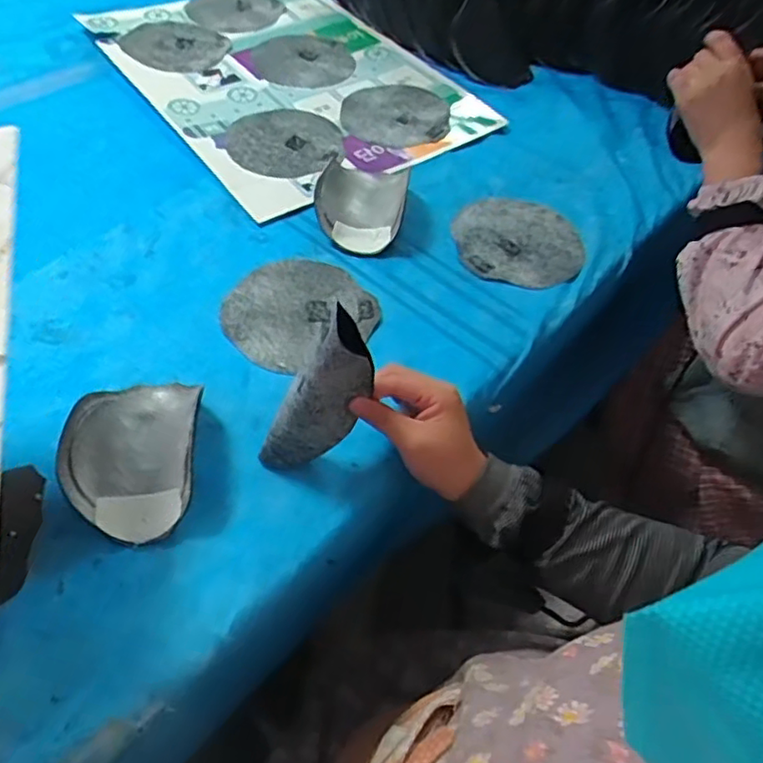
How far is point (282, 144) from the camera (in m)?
0.801
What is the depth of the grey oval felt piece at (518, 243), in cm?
72.7
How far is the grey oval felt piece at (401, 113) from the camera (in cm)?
86.0
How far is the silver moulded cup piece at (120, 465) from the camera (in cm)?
49.8
